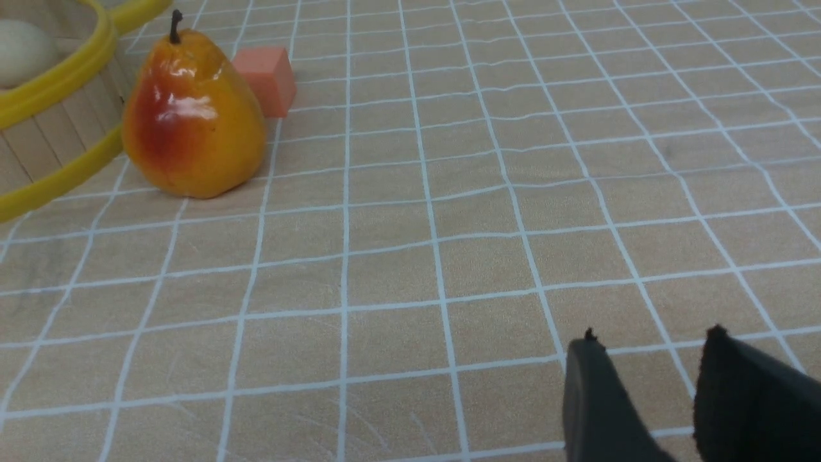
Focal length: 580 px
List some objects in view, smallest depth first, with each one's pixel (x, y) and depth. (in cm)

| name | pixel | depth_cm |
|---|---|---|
| yellow-orange pear | [193, 126] | 31.6 |
| yellow-rimmed basket | [58, 128] | 35.2 |
| white egg | [27, 51] | 39.0 |

